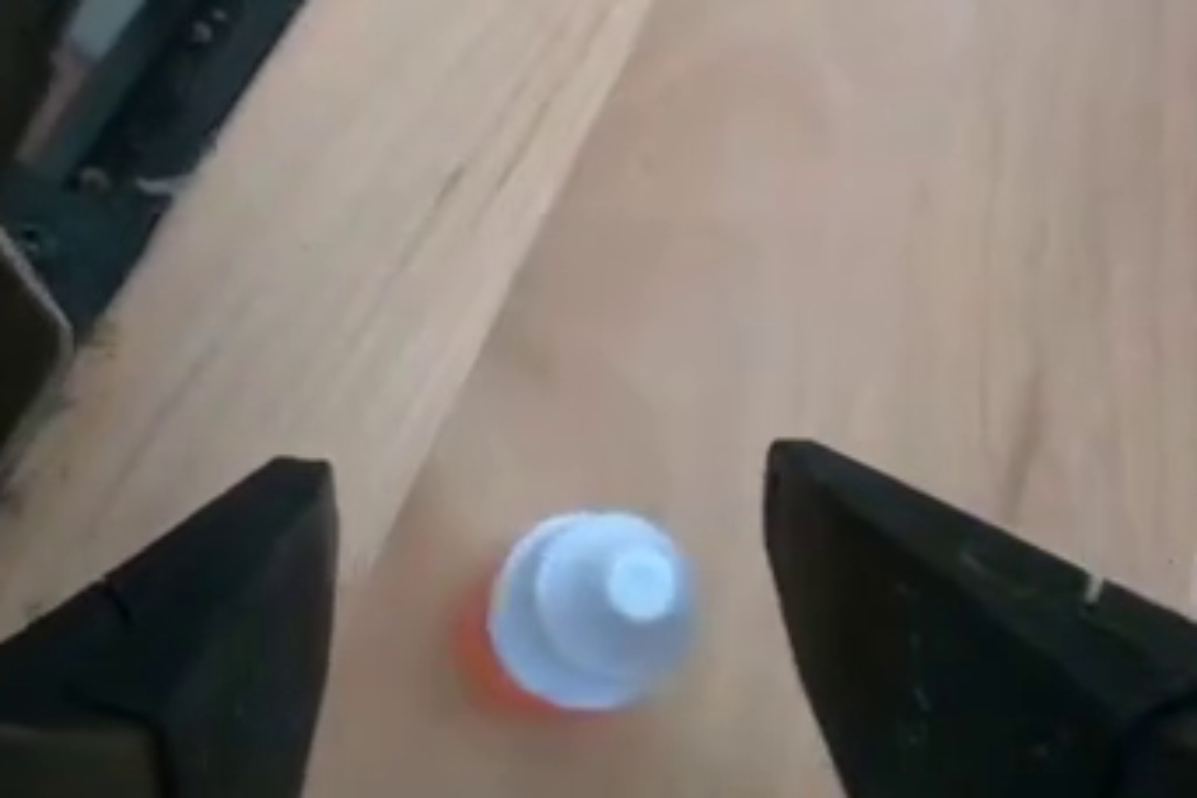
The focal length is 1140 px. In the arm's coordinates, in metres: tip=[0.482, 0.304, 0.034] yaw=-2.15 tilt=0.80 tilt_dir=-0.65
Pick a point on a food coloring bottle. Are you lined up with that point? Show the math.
Food coloring bottle: pixel (572, 617)
Going straight down, the gripper lands at: (516, 547)
Gap right in the image: about -0.001 m
Gap up in the image: about -0.015 m
Image right, in the arm's axes = (cos(yaw), sin(yaw)) = (cos(-2.15), sin(-2.15)) = (-0.547, -0.837)
Image up, in the arm's axes = (-sin(yaw), cos(yaw)) = (0.837, -0.547)
Move = gap right * image right + gap up * image up = -0.001 * (-0.547, -0.837) + (-0.015) * (0.837, -0.547) = (-0.012, 0.009) m
Goal = tip + move = (0.482, 0.304) + (-0.012, 0.009) = (0.470, 0.313) m
Distance to move = sqrt((-0.012)^2 + 0.009^2) = 0.015 m
Lined up (within 0.02 m)? 0.015 < 0.02, so yes
